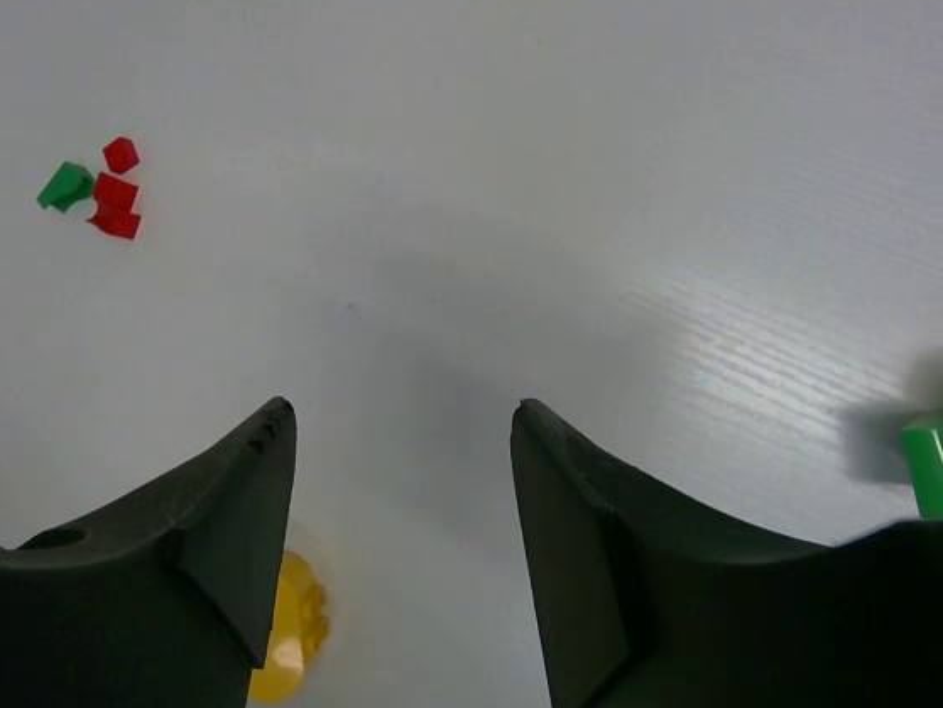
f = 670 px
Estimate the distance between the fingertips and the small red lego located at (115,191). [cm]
The small red lego located at (115,191) sits 31.4 cm from the gripper's fingertips.
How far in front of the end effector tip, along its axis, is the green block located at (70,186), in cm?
The forward distance from the fingertips along the gripper's pointing direction to the green block located at (70,186) is 23.6 cm.
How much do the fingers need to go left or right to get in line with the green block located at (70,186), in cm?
Compared with the fingertips, the green block located at (70,186) sits off to the side by 19.8 cm to the left.
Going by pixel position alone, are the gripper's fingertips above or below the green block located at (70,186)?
The gripper's fingertips appear below the green block located at (70,186) in the camera image.
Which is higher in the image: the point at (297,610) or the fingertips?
In the image, the fingertips appear higher than the point at (297,610).
